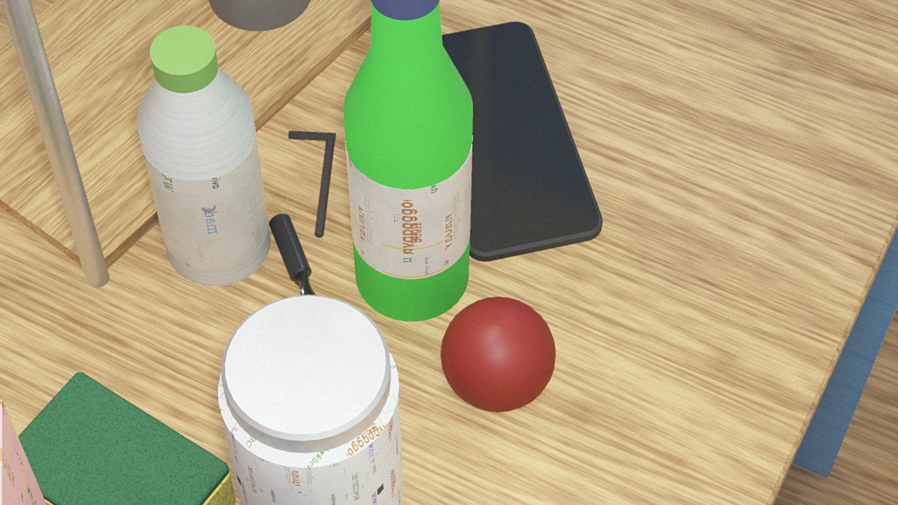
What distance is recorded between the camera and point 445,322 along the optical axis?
35.31 inches

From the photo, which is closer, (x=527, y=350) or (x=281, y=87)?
(x=527, y=350)

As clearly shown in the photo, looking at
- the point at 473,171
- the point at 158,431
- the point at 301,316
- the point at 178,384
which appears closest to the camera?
the point at 301,316

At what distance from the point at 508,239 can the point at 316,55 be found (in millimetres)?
165

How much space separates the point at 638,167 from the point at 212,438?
0.913 feet

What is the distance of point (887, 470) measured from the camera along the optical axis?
1717mm

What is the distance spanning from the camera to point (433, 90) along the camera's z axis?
2.516 ft

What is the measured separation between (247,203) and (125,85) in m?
0.151

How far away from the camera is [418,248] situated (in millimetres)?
842

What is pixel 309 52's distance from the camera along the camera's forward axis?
0.987 meters

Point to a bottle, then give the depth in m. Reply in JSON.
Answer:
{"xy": [203, 162], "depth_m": 0.822}

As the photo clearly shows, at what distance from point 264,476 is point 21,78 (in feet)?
1.120

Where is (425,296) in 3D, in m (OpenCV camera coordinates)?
(-0.012, 0.022, 0.879)

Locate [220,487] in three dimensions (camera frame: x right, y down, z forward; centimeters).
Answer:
(-10.6, 10.9, 80.8)

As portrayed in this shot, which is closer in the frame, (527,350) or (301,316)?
(301,316)

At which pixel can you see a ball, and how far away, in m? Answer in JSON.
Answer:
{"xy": [498, 354], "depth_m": 0.824}

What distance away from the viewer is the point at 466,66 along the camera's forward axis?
98.4 cm

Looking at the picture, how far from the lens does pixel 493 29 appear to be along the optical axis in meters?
1.000

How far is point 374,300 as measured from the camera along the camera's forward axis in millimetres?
893
